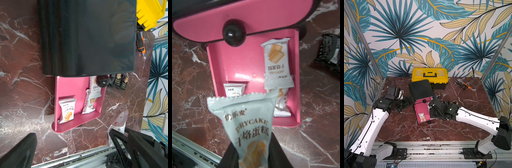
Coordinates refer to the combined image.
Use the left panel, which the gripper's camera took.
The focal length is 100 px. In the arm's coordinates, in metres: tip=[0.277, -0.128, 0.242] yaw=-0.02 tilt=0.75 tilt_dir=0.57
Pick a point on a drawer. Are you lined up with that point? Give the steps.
Drawer: pixel (71, 89)
Where the gripper would land if it went straight down: (32, 95)
Offset right in the picture ~ 0.090 m
Offset up in the picture ~ 0.018 m
Picture right, in the arm's axes = (cos(yaw), sin(yaw)) = (cos(-0.02), sin(-0.02)) = (1.000, -0.020)
Picture up, in the arm's axes = (-sin(yaw), cos(yaw)) = (0.020, 1.000)
Move = offset right * picture right + offset up * picture up = 0.090 * (1.000, -0.020) + 0.018 * (0.020, 1.000) = (0.090, 0.016) m
New position = tip + move = (0.277, -0.128) + (0.090, 0.016) = (0.367, -0.112) m
Distance to move = sqrt(0.090**2 + 0.016**2) = 0.091 m
Lined up (within 0.02 m)? 0.091 >= 0.02, so no
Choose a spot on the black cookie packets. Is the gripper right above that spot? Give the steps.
Black cookie packets: pixel (119, 82)
Where the gripper would land if it went straight down: (32, 95)
Offset right in the picture ~ 0.387 m
Offset up in the picture ~ 0.021 m
Picture right, in the arm's axes = (cos(yaw), sin(yaw)) = (cos(-0.02), sin(-0.02)) = (1.000, -0.020)
Picture up, in the arm's axes = (-sin(yaw), cos(yaw)) = (0.020, 1.000)
Move = offset right * picture right + offset up * picture up = 0.387 * (1.000, -0.020) + 0.021 * (0.020, 1.000) = (0.387, 0.013) m
New position = tip + move = (0.277, -0.128) + (0.387, 0.013) = (0.664, -0.115) m
Distance to move = sqrt(0.387**2 + 0.013**2) = 0.387 m
Lined up (within 0.02 m)? 0.387 >= 0.02, so no
